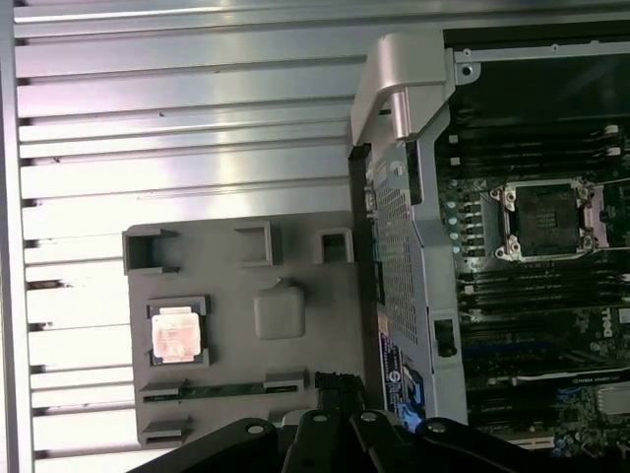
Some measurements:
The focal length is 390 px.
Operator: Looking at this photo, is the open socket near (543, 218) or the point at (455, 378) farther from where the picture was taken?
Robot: The open socket near (543, 218), I'd say.
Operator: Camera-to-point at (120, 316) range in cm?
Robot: Its depth is about 36.9 cm.
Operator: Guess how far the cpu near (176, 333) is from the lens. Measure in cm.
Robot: Maybe 35.0 cm.
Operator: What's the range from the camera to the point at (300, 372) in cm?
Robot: I'd estimate 36.2 cm.
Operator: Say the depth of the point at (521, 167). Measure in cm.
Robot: It's roughly 36.4 cm from the lens.
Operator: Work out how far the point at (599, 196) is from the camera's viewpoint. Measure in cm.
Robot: Around 35.3 cm.
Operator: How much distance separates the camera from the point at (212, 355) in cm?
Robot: Depth: 36.4 cm.
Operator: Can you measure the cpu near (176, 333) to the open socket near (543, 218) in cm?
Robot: It comes to 35.5 cm.
